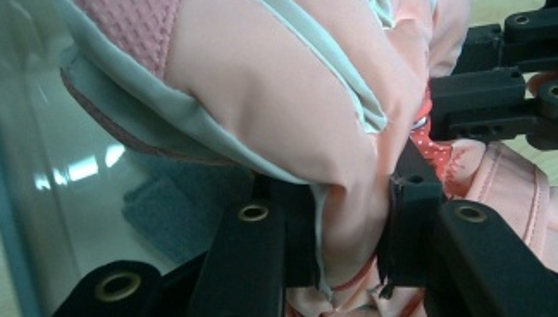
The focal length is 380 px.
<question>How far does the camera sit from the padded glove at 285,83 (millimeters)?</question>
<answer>67 mm.</answer>
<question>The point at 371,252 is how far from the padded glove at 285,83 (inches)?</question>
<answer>1.8 in.</answer>
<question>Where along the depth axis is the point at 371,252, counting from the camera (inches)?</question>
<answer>3.4 in.</answer>
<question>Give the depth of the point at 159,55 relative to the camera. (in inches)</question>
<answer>2.5 in.</answer>
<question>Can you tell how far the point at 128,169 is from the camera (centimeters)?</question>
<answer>20.4 cm.</answer>
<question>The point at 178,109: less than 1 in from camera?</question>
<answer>No.</answer>
